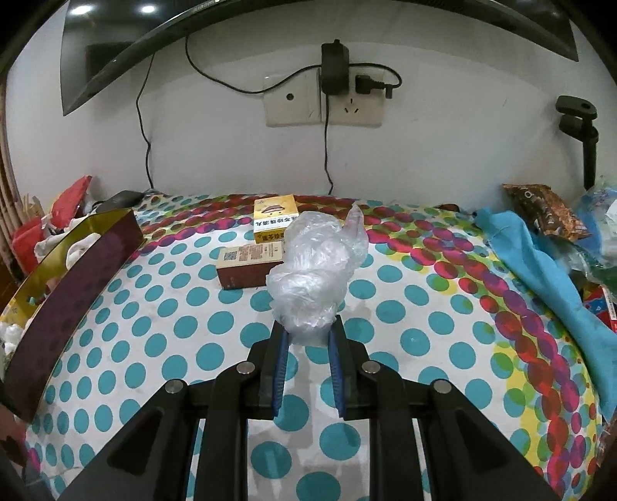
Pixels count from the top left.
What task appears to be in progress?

The gripper appears to be handling a piece of crumpled clear plastic.

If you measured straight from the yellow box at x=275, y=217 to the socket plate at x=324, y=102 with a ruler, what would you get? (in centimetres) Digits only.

18.0

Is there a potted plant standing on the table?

No, there is not.

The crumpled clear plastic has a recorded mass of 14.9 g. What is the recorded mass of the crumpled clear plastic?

The recorded mass of the crumpled clear plastic is 14.9 g.

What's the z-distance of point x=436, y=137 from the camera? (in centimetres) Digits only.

26.6

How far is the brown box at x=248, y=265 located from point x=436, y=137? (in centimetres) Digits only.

30.1

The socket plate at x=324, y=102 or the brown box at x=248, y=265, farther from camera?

socket plate

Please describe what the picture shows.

The picture shows a black two-fingered gripper at a table with a colourful dotted covering, on which there are small boxes, crumpled plastic, a blue cloth-like item and assorted packets, with electrical sockets on the white wall behind.

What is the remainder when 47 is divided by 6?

The remainder is 5.

